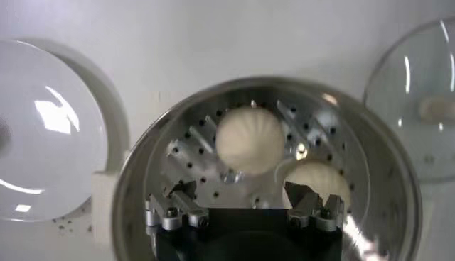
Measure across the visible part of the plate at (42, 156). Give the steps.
Physical size ≈ 29.4 cm
Edge pixels: (53, 56), (53, 218)
Apparent size = 218 − 56 = 162 px
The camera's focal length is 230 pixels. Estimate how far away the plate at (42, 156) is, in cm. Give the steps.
Depth = focal length × physical size / apparent size = 230 × 29.4 / 162 = 41.7 cm
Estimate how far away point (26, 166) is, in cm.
42.8
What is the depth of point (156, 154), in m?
0.275
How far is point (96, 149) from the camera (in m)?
0.414
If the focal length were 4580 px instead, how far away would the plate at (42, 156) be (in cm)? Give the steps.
Depth = focal length × physical size / apparent size = 4580 × 29.4 / 162 = 831.2 cm
